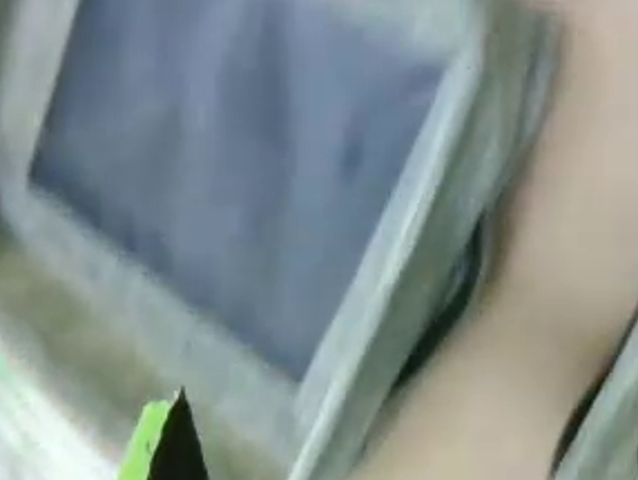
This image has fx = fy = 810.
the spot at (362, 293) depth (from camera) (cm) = 33
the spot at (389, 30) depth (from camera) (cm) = 31
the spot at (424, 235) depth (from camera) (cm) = 25
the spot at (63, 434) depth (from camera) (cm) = 68
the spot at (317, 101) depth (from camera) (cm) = 33
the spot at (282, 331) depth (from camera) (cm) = 36
